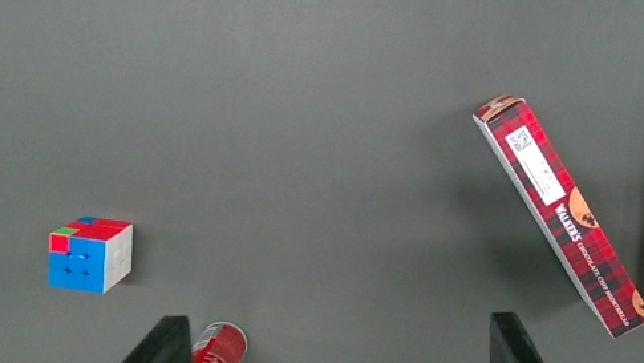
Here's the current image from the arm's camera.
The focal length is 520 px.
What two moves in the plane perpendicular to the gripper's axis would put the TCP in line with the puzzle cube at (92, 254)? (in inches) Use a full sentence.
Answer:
The in-plane displacement from the gripper axis to the puzzle cube at (92, 254) amounts to 10 inches to the left and 4 inches down.
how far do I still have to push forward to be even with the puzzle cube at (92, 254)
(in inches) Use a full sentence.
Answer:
Moving straight along its axis, the tool tip reaches the level of the puzzle cube at (92, 254) after 12 inches.
